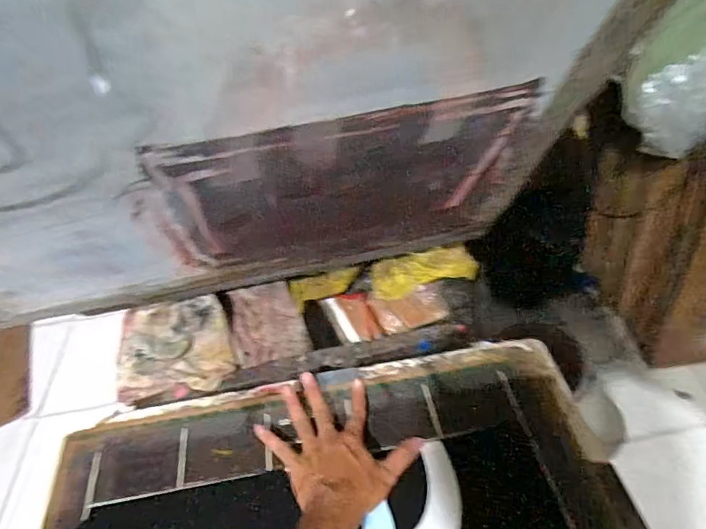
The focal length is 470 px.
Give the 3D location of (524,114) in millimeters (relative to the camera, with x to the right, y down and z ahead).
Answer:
(122, -107, 336)

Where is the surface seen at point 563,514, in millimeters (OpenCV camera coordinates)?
(220, 262, 494)

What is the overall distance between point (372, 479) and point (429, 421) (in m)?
0.12

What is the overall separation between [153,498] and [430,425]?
1.069 feet

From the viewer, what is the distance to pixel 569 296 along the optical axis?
4.589 ft

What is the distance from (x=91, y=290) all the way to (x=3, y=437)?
1.40m

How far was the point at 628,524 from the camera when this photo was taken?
0.48 m

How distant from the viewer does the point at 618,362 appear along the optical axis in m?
1.32

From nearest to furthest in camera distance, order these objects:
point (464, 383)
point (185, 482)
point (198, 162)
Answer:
1. point (198, 162)
2. point (185, 482)
3. point (464, 383)

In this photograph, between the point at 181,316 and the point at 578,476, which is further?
the point at 181,316

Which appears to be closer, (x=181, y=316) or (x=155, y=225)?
(x=155, y=225)

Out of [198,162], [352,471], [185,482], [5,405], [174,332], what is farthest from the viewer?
[5,405]

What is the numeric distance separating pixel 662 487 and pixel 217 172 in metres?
1.38

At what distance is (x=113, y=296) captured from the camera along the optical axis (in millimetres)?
518

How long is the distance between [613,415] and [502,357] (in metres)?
0.87

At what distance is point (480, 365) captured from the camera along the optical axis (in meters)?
0.62

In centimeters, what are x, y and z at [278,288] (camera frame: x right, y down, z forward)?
(-10.3, 3.4, 65.0)

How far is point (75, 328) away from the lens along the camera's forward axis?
1.71m

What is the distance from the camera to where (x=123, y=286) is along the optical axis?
505 mm

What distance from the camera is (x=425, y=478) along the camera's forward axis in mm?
527

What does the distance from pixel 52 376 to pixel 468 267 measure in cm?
161.0

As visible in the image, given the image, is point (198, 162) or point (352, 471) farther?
point (352, 471)

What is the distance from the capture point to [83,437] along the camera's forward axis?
57.6 cm
